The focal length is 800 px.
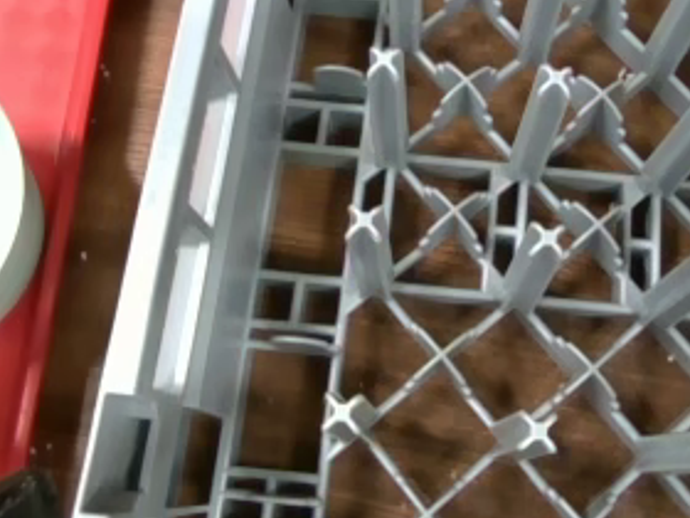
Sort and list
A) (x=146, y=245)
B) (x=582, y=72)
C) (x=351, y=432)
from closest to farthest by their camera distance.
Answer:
(x=146, y=245) < (x=351, y=432) < (x=582, y=72)

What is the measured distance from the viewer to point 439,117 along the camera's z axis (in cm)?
31.2

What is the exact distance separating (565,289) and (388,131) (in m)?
0.093

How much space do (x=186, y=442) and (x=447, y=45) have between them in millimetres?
187

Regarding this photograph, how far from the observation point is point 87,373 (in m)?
0.319

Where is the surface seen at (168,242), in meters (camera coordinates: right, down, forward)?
(-0.047, -0.005, 0.224)

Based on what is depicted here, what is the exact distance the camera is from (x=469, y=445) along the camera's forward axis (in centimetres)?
29.6

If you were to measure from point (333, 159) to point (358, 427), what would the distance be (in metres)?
0.105

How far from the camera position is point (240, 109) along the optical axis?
276 mm

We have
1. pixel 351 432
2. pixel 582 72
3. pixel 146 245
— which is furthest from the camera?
pixel 582 72

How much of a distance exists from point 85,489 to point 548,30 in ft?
0.717

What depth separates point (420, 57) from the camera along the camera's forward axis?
1.067 feet

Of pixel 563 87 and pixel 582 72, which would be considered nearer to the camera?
pixel 563 87

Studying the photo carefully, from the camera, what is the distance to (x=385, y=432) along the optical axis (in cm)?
30.0

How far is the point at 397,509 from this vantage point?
0.292 metres

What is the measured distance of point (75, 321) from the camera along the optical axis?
12.79 inches

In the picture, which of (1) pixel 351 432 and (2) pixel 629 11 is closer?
(1) pixel 351 432

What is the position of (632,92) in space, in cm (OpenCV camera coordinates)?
(12.0, -6.9, 31.8)

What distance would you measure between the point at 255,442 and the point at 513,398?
0.318ft

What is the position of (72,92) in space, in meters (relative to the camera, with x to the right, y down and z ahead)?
(-0.110, -0.068, 0.339)

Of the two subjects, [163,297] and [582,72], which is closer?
[163,297]

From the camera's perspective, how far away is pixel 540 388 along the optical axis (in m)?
0.298

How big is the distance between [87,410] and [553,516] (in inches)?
6.95
